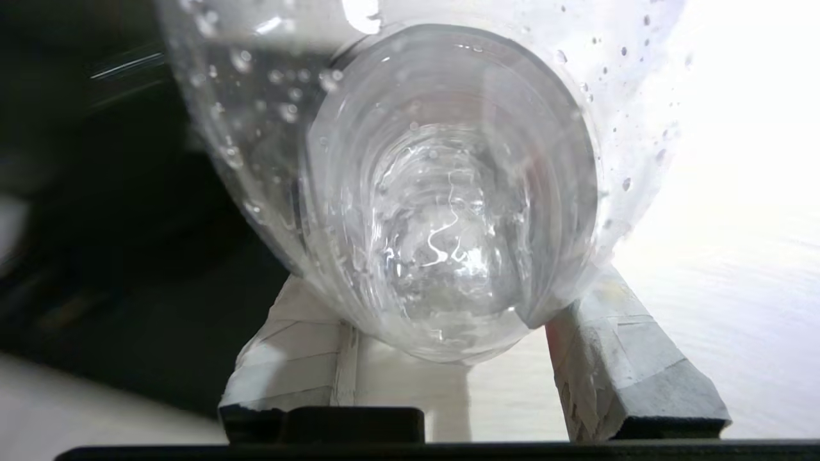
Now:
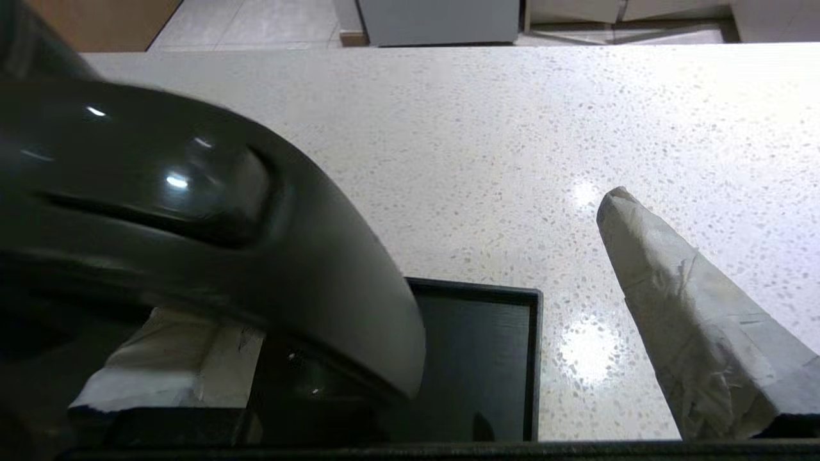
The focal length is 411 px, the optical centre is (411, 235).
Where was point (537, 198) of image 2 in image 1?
out of view
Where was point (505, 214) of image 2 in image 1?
out of view
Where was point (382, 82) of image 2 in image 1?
out of view
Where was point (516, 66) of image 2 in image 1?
out of view
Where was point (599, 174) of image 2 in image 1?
out of view
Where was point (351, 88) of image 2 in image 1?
out of view
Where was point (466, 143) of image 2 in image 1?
out of view
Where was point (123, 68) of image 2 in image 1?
out of view
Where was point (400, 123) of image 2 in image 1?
out of view
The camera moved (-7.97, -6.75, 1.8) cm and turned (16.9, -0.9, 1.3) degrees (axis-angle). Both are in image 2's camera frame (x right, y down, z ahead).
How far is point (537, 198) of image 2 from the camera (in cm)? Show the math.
In image 1: out of view, so can't triangulate
Depth: about 30.2 cm
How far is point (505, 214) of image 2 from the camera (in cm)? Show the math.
In image 1: out of view, so can't triangulate
Depth: about 30.0 cm
